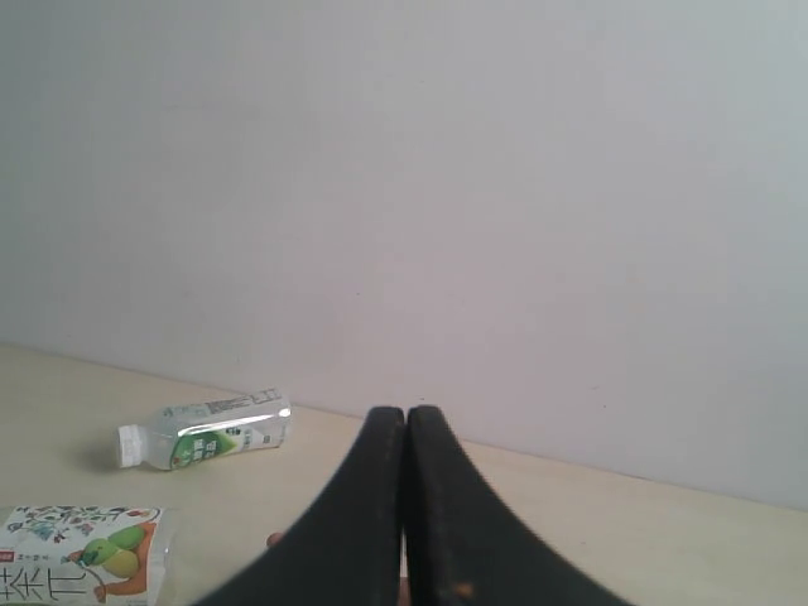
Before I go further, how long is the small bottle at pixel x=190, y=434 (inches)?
7 inches

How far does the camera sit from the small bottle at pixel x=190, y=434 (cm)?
63 centimeters

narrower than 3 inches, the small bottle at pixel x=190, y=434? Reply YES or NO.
YES

